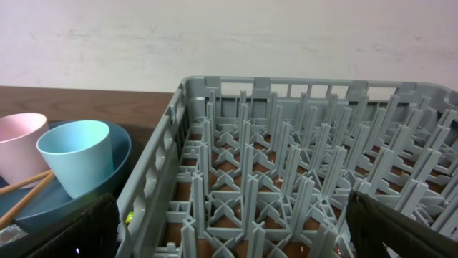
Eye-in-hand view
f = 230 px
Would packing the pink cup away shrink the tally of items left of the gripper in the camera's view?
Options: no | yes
yes
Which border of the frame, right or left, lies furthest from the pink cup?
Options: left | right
right
